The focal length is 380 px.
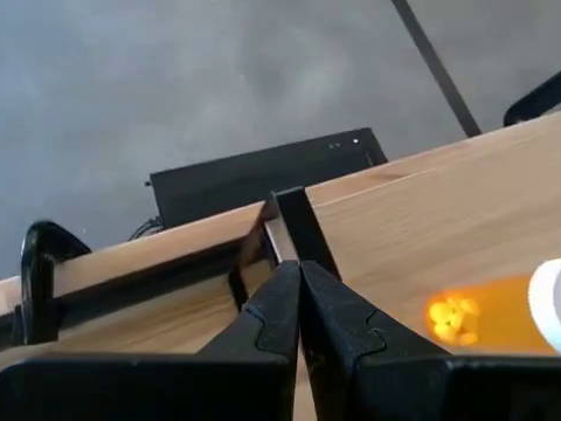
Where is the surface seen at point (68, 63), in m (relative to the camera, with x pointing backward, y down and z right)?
(-1.235, -0.489, -0.707)

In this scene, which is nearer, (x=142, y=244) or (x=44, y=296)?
(x=44, y=296)

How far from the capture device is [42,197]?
109.7cm

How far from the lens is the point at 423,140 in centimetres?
137.6

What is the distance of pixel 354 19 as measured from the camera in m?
1.510

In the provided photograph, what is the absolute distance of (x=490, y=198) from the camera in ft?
0.580

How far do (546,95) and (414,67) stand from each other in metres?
1.145

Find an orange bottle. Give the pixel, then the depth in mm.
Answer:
(501, 315), 138 mm

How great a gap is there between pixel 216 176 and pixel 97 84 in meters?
0.838

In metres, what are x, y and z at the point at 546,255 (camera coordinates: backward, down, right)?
(-0.172, 0.020, 0.120)

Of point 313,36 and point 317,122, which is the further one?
point 313,36

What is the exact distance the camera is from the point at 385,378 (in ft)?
0.165

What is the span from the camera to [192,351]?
267 mm

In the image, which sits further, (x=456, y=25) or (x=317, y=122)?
(x=456, y=25)

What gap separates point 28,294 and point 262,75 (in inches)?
48.73

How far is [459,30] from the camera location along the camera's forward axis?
1.598 m

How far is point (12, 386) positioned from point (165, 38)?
148.4 centimetres

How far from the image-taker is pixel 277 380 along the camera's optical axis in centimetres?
3.4
